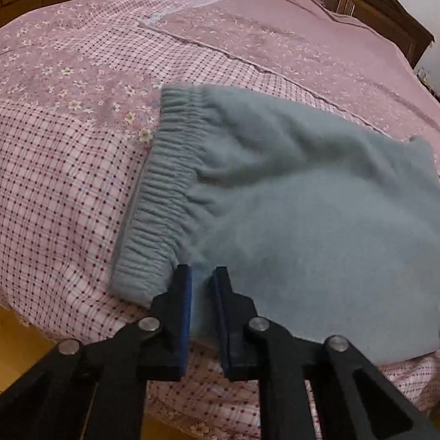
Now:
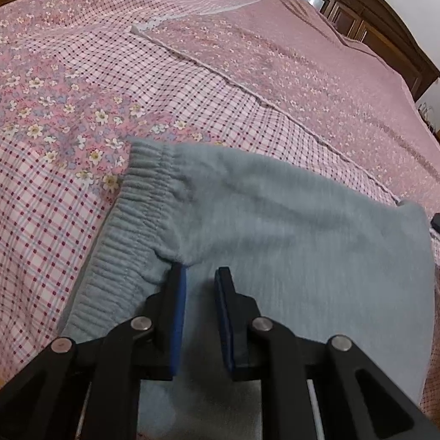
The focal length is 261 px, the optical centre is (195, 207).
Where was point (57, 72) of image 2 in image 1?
[83, 62]
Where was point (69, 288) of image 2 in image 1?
[120, 221]
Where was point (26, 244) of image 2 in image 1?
[79, 189]
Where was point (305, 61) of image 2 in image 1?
[295, 36]
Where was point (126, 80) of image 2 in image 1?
[143, 63]
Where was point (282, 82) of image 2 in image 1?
[276, 54]
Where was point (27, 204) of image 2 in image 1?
[76, 158]
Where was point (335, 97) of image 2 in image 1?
[327, 63]
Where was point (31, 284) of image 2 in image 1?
[86, 221]
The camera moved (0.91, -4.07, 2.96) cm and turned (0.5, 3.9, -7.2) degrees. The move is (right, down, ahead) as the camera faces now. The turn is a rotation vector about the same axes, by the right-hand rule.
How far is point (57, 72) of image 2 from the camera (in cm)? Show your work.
Same point in image 1: (83, 62)
Lens distortion: too large to triangulate
Depth by eye: about 16.6 cm
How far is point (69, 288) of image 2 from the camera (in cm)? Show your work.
Same point in image 1: (120, 221)
Lens distortion: too large to triangulate
Depth by eye: about 12.0 cm
